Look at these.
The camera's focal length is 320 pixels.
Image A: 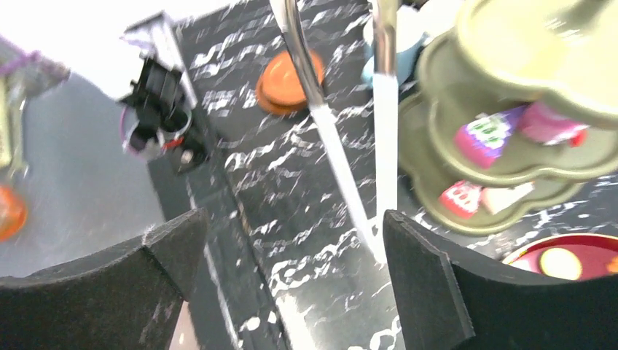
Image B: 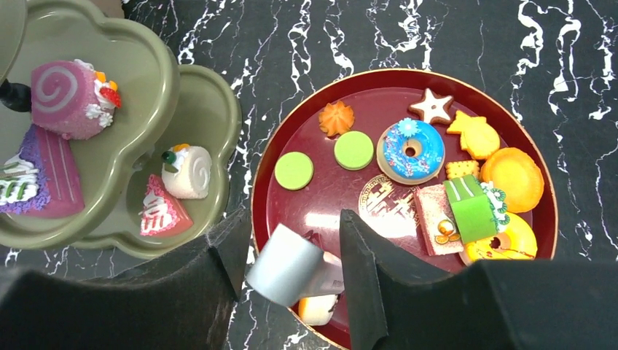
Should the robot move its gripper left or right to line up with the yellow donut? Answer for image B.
right
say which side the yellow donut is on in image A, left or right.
right
